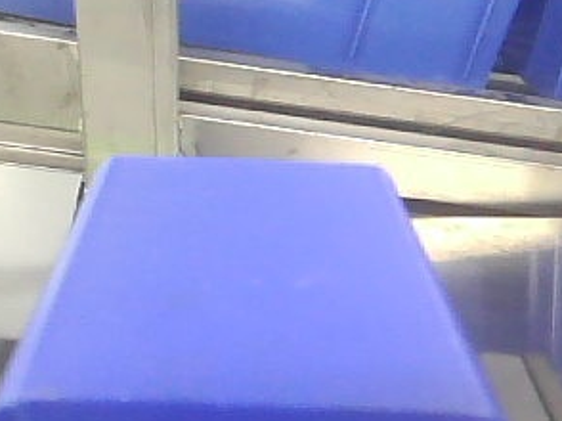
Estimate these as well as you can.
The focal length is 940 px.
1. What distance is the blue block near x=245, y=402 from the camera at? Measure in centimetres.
Around 7.2 cm.
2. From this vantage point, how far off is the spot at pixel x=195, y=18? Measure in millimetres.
Close to 703 mm.
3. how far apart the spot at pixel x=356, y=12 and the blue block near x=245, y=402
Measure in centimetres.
approx 67.4 cm
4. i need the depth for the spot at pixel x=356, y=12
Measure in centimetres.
I'd estimate 72.3 cm.
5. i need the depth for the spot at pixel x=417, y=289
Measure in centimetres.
About 9.5 cm.
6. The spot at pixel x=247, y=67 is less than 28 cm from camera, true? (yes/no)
No
